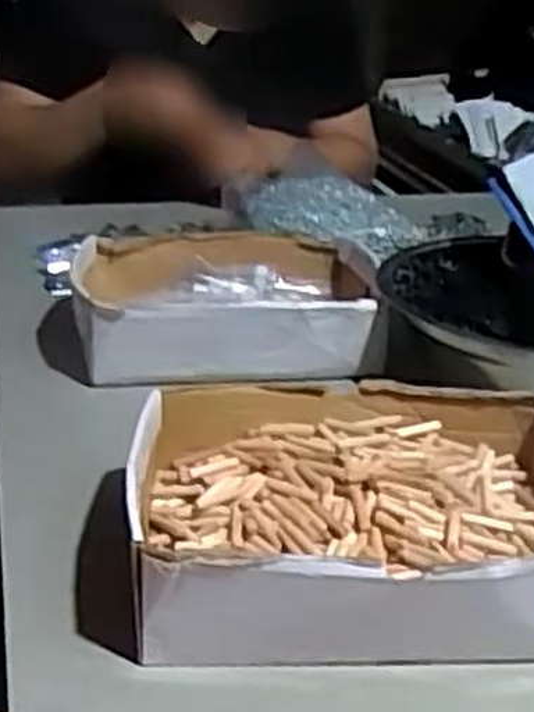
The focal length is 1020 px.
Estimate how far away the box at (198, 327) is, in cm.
85.0
